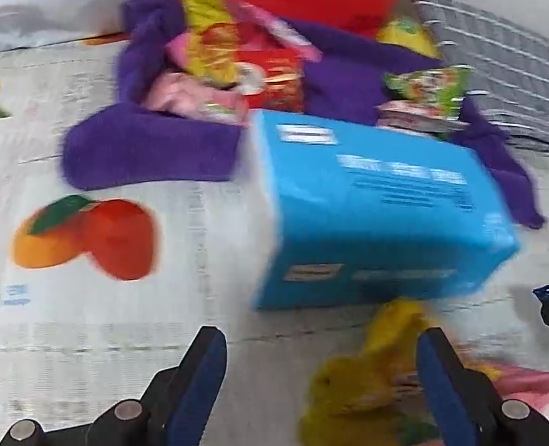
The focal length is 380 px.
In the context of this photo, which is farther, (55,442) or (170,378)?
(170,378)

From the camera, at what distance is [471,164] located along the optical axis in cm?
22.1

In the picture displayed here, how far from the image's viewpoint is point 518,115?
0.395 meters

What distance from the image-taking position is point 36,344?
144 mm

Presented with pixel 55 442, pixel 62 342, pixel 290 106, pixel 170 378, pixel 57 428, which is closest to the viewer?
pixel 55 442

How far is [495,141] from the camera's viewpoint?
0.323 metres

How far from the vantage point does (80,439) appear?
6.9 cm

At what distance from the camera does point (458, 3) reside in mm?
440

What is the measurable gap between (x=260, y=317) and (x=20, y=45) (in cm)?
33.7

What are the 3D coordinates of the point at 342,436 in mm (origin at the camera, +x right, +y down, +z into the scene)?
(29, 97, 153)

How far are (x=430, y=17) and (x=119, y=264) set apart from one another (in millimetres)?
463

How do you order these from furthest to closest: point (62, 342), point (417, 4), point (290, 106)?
point (417, 4) → point (290, 106) → point (62, 342)

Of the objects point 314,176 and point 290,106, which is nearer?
point 314,176

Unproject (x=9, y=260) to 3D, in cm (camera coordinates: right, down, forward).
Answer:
(-13.8, 1.7, 16.4)

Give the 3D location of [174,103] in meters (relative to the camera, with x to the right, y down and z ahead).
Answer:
(-0.069, -0.080, 0.247)

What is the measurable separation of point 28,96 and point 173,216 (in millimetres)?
168

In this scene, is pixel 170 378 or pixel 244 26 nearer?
pixel 170 378

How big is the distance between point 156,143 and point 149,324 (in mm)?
98

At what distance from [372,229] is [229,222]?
0.087m

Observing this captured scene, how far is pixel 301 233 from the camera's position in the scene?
154 millimetres

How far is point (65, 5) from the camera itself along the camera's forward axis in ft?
0.861

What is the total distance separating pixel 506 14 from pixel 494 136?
0.348m

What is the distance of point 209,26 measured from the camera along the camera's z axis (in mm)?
247
